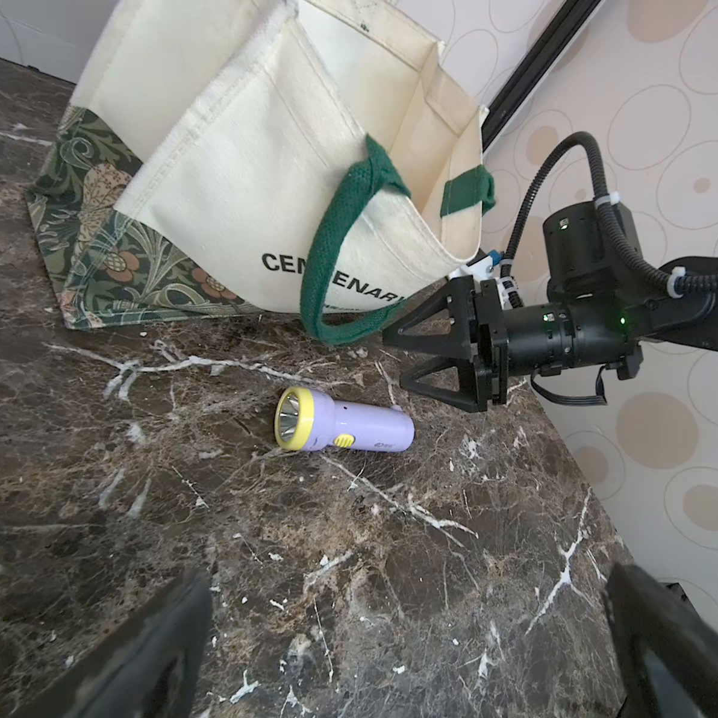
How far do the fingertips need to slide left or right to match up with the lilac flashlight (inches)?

1.9 inches to the left

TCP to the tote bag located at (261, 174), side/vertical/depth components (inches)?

3.2 inches to the left, 2.9 inches up, 7.1 inches forward

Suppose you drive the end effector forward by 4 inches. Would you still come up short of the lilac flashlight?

yes

